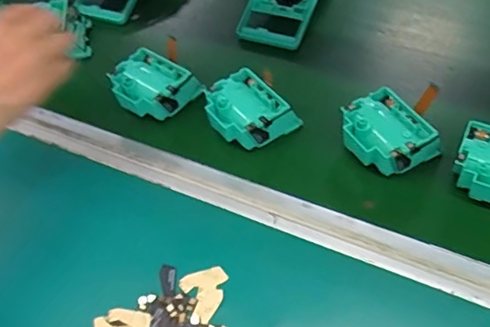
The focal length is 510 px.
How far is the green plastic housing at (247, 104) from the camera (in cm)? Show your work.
Edges: (216, 81), (274, 140)
True size ≈ 8.3 cm
Apparent size = sqrt((274 - 216)^2 + (140 - 81)^2) = 83 px
Depth = focal length * true size / apparent size = 510 * 8.3 / 83 = 51.0 cm
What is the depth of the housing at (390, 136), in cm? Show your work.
Edges: (350, 102), (419, 164)
True size ≈ 8.6 cm
Apparent size = sqrt((419 - 350)^2 + (164 - 102)^2) = 93 px
Depth = focal length * true size / apparent size = 510 * 8.6 / 93 = 47.2 cm
